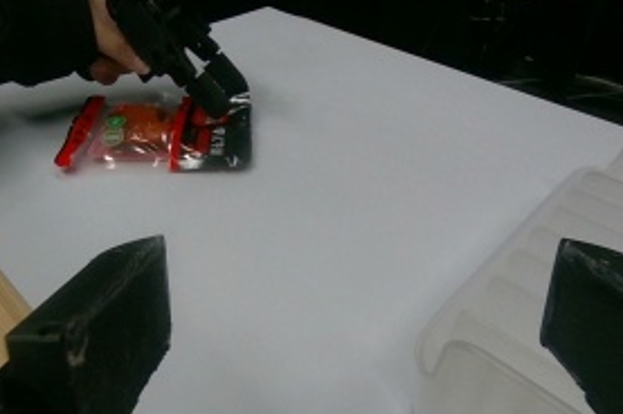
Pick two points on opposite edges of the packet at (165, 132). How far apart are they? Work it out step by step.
Real size ≈ 15.3 cm
Endpoints: (70, 132), (250, 132)
Size in the image = 250 - 70 = 180 px
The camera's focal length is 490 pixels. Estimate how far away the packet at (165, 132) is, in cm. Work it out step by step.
Depth = focal length · real size / size in the image = 490 · 15.3 / 180 = 41.6 cm
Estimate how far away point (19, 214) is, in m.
0.36
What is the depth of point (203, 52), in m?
0.45
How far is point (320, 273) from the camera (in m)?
0.32
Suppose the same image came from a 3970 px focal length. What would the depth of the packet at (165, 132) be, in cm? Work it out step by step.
Depth = focal length · real size / size in the image = 3970 · 15.3 / 180 = 337.4 cm
